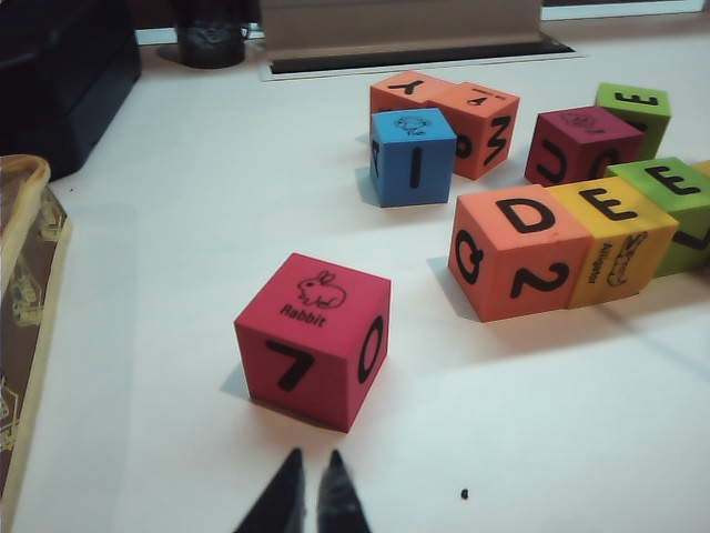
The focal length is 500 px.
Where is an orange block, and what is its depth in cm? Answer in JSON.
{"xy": [518, 244], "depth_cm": 24.5}
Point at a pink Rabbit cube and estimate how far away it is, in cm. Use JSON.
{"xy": [314, 328], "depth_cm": 20.3}
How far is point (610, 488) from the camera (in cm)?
20.4
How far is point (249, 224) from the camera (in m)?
0.34
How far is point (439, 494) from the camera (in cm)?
20.1
